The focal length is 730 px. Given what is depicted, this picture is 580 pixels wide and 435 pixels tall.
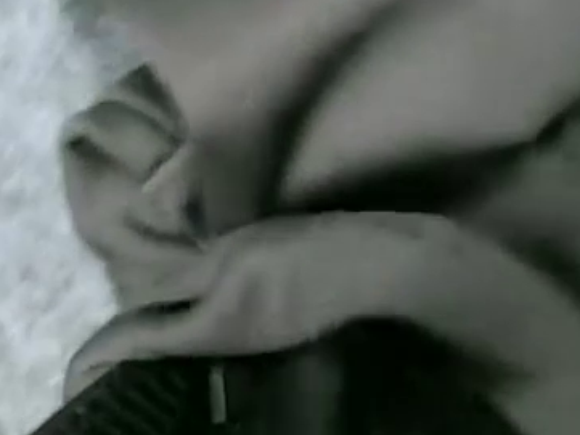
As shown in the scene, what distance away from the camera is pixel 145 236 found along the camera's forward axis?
0.108 m

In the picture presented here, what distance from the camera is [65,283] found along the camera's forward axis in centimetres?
11.5

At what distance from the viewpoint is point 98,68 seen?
10.7 cm

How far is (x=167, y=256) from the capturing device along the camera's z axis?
0.356 ft

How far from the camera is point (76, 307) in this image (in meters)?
0.116

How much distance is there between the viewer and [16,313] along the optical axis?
0.382 ft

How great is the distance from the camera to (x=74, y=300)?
11.6cm

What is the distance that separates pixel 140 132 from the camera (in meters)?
0.104
